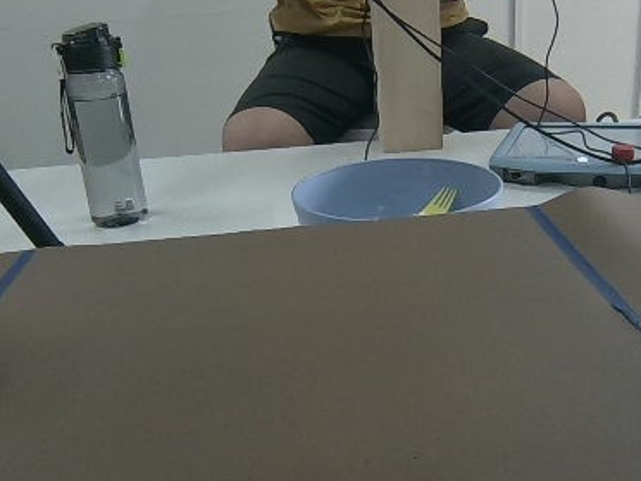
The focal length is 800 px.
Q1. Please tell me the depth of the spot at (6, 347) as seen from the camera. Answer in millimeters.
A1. 492 millimeters

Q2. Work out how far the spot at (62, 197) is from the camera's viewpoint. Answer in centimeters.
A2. 113.7 centimeters

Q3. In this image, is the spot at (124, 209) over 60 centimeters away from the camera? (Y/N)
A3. Y

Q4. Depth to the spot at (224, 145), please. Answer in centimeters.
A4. 138.0 centimeters

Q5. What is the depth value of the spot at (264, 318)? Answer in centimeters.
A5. 49.8 centimeters

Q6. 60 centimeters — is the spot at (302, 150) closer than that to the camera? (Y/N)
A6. N

